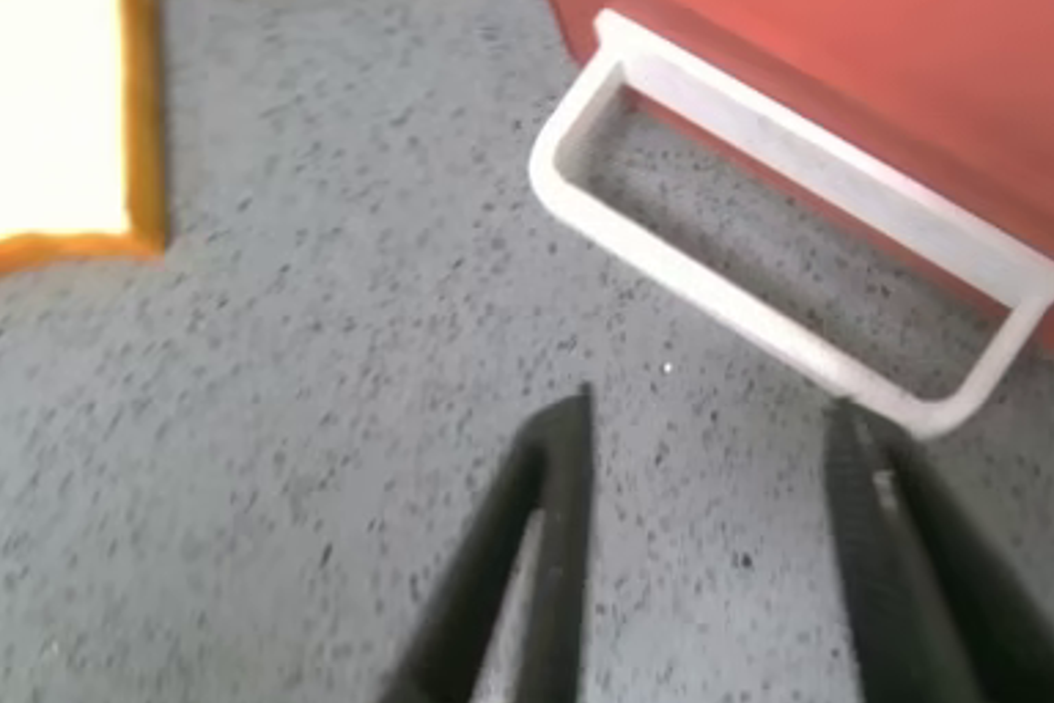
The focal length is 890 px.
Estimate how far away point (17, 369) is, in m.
0.327
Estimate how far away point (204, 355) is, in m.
0.318
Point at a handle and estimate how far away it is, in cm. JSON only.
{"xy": [761, 127], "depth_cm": 24.9}
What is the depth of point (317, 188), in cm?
32.1
